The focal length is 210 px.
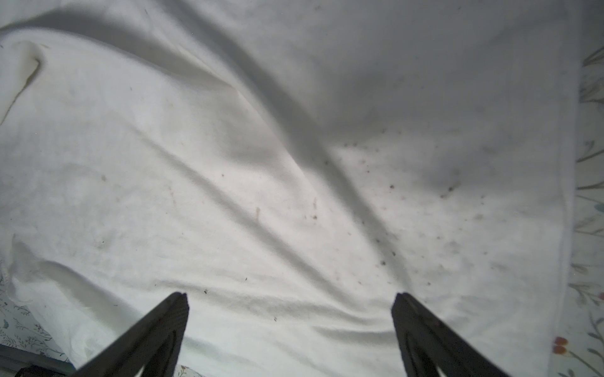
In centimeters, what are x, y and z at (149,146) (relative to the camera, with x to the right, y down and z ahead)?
(-13.0, -3.2, 19.4)

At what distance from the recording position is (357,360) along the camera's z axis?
0.186m

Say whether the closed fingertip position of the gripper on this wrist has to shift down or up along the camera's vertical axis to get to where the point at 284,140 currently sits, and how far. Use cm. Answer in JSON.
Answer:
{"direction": "up", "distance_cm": 8.0}

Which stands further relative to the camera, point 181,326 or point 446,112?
point 446,112

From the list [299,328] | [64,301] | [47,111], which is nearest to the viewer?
[299,328]

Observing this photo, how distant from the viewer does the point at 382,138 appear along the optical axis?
0.141 metres

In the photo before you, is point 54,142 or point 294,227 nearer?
point 294,227

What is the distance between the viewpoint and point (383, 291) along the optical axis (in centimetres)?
16.5

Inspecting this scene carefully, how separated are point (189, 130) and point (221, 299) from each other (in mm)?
157

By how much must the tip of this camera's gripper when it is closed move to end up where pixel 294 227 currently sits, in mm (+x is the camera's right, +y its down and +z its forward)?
(3, -17, 78)

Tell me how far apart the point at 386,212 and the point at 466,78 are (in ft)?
0.289

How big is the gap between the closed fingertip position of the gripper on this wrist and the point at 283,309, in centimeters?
11.7

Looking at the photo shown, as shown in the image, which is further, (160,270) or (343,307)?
(160,270)

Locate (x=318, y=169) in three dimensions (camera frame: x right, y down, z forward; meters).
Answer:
(0.020, -0.010, 0.157)

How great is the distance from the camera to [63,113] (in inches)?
8.50

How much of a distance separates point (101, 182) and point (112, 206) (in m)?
0.026

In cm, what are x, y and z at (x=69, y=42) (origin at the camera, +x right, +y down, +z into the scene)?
(-20.2, -12.1, 19.3)

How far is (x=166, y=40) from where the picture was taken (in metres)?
0.166

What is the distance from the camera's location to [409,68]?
0.419 ft

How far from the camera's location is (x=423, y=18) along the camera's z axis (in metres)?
0.121

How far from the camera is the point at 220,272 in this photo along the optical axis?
205 millimetres

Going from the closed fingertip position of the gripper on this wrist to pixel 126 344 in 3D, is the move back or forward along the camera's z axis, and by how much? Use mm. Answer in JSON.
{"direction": "back", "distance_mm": 29}

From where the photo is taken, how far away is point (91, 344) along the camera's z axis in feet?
1.006

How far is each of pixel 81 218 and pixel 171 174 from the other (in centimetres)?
15.2

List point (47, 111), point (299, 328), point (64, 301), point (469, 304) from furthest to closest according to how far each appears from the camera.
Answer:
1. point (64, 301)
2. point (47, 111)
3. point (299, 328)
4. point (469, 304)

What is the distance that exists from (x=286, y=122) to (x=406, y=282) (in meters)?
0.143

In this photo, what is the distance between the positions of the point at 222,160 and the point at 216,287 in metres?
0.122
